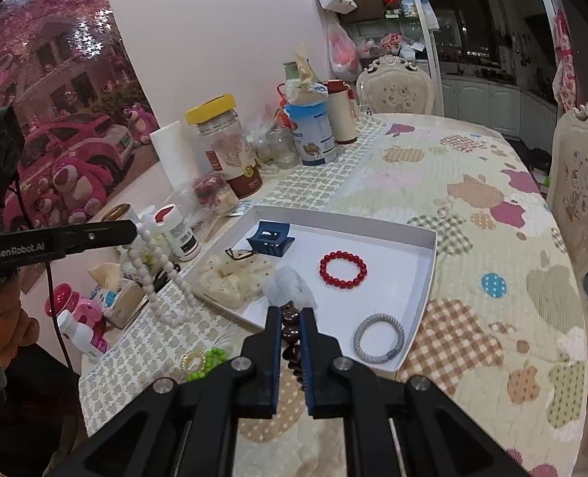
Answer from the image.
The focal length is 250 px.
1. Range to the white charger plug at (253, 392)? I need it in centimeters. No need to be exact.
There isn't a white charger plug in this view.
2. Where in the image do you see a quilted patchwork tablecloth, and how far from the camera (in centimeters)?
(481, 232), 32 cm
